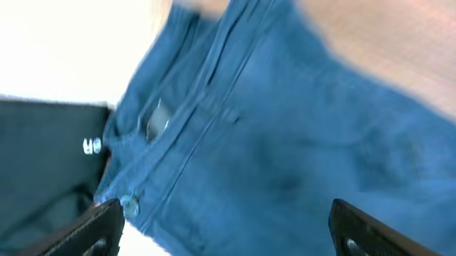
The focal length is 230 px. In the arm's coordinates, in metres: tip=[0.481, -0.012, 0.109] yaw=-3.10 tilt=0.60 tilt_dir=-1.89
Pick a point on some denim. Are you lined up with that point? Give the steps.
Denim: at (292, 135)
Where the gripper would land if lowered vertically: (196, 178)
Gap right in the image: about 0.095 m
Gap up in the image: about 0.040 m
Image right, in the arm's axes = (cos(yaw), sin(yaw)) = (cos(-3.10), sin(-3.10)) = (-0.999, -0.042)
Image up, in the arm's axes = (-sin(yaw), cos(yaw)) = (0.042, -0.999)
Move = gap right * image right + gap up * image up = 0.095 * (-0.999, -0.042) + 0.040 * (0.042, -0.999) = (-0.093, -0.044) m
New position = tip + move = (0.481, -0.012) + (-0.093, -0.044) = (0.388, -0.056) m
Length of the move = sqrt((-0.093)^2 + (-0.044)^2) = 0.103 m
Lined up (within 0.02 m)? 0.103 >= 0.02, so no
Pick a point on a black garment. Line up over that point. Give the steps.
Black garment: at (53, 163)
Where the gripper would land if lowered vertically: (196, 178)
Gap right in the image: about -0.107 m
Gap up in the image: about 0.014 m
Image right, in the arm's axes = (cos(yaw), sin(yaw)) = (cos(-3.10), sin(-3.10)) = (-0.999, -0.042)
Image up, in the arm's axes = (-sin(yaw), cos(yaw)) = (0.042, -0.999)
Move = gap right * image right + gap up * image up = -0.107 * (-0.999, -0.042) + 0.014 * (0.042, -0.999) = (0.107, -0.009) m
New position = tip + move = (0.481, -0.012) + (0.107, -0.009) = (0.588, -0.021) m
Length of the move = sqrt(0.107^2 + (-0.009)^2) = 0.107 m
Lined up to begin with (within 0.02 m)? 0.107 >= 0.02, so no
